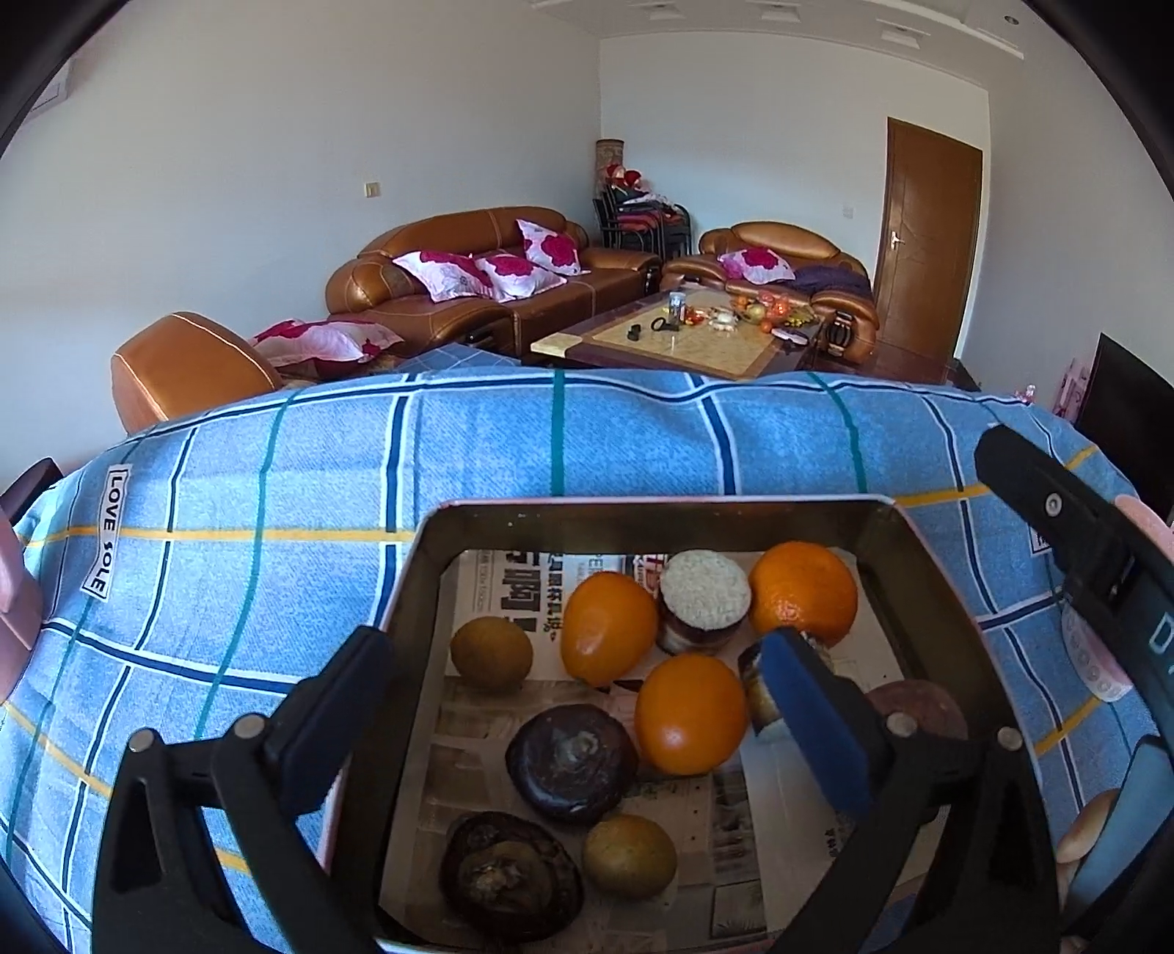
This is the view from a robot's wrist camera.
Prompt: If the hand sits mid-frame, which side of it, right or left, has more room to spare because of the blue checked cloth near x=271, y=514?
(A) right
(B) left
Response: A

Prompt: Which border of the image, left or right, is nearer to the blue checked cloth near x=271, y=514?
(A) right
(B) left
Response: B

